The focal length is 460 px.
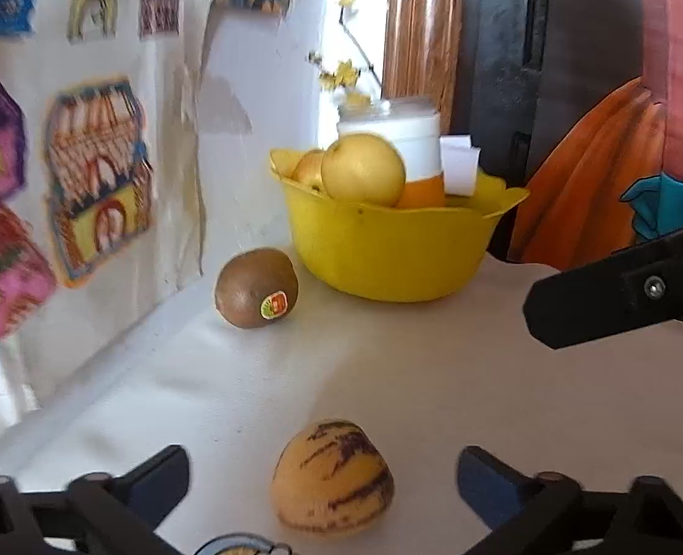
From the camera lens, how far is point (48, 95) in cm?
17.4

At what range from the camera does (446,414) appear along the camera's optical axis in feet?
0.872

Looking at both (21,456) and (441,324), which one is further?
(441,324)

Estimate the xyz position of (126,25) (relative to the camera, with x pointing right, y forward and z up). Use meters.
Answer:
(-0.116, 0.208, 0.146)

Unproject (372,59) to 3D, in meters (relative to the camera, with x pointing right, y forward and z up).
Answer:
(0.034, 0.443, 0.231)

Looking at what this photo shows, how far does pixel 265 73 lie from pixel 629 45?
0.532 meters

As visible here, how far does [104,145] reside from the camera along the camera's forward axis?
21.9 cm

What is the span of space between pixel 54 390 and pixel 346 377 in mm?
180

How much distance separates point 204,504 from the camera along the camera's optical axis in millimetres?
193

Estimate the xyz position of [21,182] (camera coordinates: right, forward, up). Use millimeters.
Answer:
(-146, 171, 49)

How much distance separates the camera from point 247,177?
380mm

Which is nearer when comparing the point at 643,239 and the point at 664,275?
the point at 664,275

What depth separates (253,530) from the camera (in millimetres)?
184

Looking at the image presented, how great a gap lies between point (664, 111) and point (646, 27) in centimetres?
13.1

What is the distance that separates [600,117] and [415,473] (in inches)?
23.59

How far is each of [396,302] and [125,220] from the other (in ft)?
0.741

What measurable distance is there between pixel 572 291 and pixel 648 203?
0.652 m

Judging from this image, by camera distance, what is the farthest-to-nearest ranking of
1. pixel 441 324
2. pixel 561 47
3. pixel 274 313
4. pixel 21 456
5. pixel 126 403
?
pixel 561 47, pixel 441 324, pixel 274 313, pixel 126 403, pixel 21 456

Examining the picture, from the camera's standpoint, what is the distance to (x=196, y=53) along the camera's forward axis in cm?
27.6

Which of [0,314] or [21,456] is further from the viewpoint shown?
[21,456]

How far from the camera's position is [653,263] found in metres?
0.085

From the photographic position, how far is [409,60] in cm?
43.5

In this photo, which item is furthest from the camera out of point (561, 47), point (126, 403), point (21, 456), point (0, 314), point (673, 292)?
point (561, 47)
